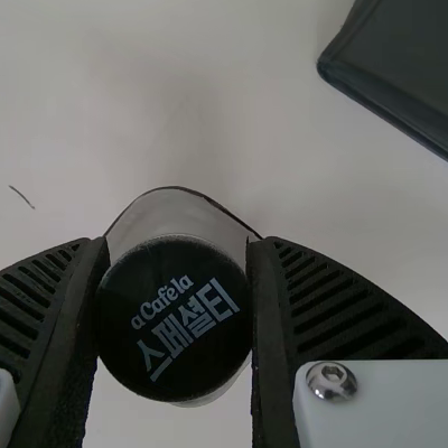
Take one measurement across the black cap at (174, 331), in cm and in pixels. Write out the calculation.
True span ≈ 3.9 cm
Edge pixels: (174, 236), (174, 401)
Span in the image = 401 - 236 = 165 px
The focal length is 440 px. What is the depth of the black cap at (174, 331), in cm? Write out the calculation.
Distance from the camera = focal length · true span / span in the image = 440 · 3.9 / 165 = 10.4 cm
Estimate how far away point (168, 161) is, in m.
0.296
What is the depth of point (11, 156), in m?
0.291
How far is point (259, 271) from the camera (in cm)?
10.1
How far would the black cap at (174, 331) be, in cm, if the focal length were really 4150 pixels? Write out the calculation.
Distance from the camera = focal length · true span / span in the image = 4150 · 3.9 / 165 = 98.1 cm
